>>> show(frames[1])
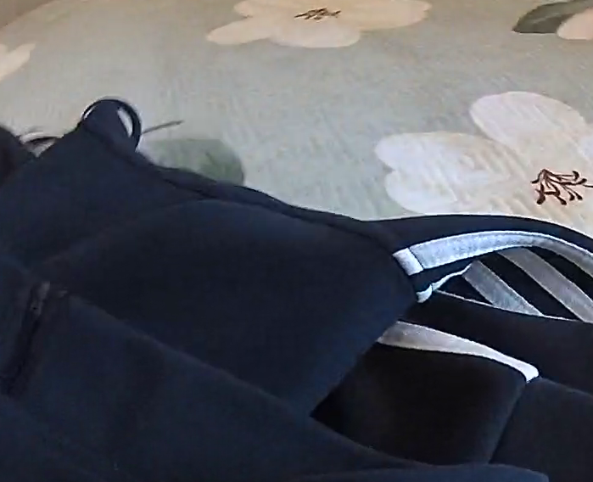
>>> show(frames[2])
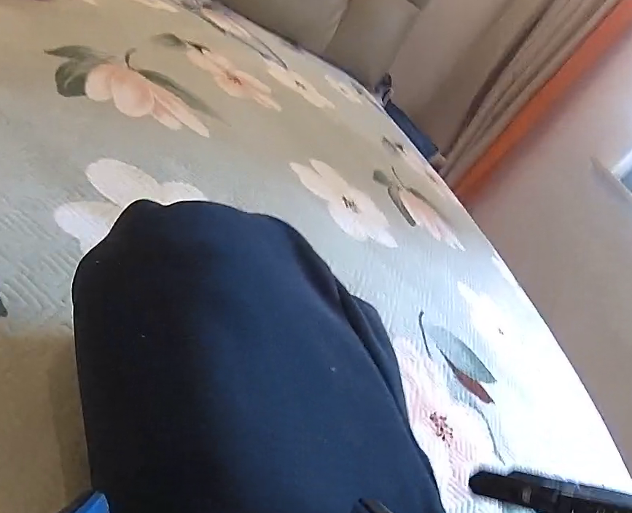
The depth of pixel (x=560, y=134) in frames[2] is seventy-two inches.
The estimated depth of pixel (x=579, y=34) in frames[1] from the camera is twenty inches.
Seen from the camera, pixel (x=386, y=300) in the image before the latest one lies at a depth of eight inches.
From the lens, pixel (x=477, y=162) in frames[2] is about seventy-six inches away.
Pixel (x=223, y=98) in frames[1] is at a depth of eighteen inches.
